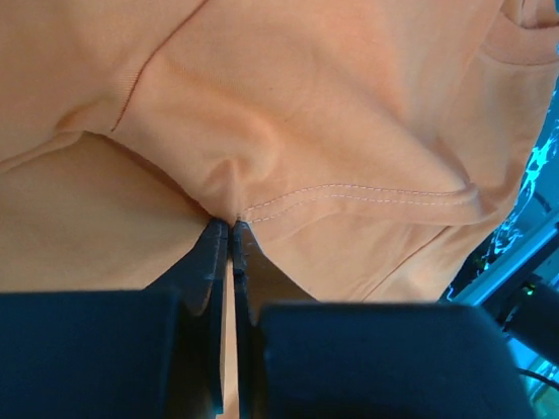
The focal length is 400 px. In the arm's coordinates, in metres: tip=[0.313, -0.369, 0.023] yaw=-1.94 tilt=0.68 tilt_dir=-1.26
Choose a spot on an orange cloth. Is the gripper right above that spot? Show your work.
Orange cloth: pixel (339, 92)
Spot straight below the gripper: (226, 226)
Offset right in the image ≈ 0.047 m
Offset up in the image ≈ 0.047 m
Image right, in the arm's axes = (cos(yaw), sin(yaw)) = (cos(-1.94), sin(-1.94)) = (-0.361, -0.933)
Image up, in the arm's axes = (-sin(yaw), cos(yaw)) = (0.933, -0.361)
Move = offset right · image right + offset up · image up = 0.047 · (-0.361, -0.933) + 0.047 · (0.933, -0.361) = (0.027, -0.061) m
New position = tip + move = (0.313, -0.369) + (0.027, -0.061) = (0.340, -0.430) m
Length of the move = √(0.027² + (-0.061)²) = 0.067 m
Lined up (within 0.02 m)? 0.067 ≥ 0.02, so no
